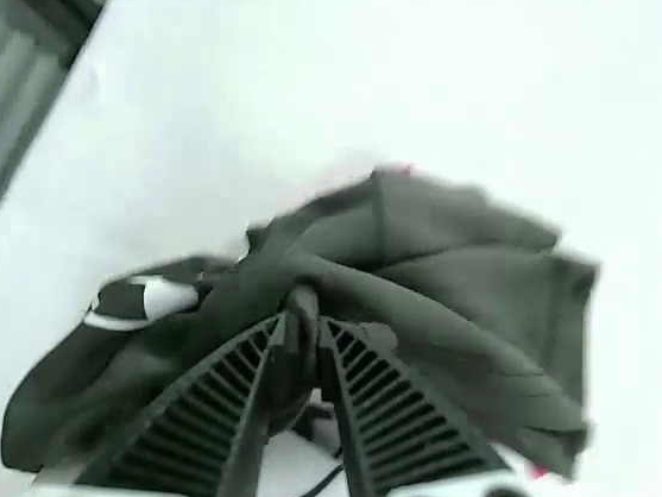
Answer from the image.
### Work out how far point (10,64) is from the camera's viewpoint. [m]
0.373 metres

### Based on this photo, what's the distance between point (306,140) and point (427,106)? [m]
0.073 metres

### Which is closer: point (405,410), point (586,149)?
point (405,410)

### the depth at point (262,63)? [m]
0.340 metres

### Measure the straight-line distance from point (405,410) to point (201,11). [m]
0.340 metres

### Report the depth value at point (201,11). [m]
0.360 metres

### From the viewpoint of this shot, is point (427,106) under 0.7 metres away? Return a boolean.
true

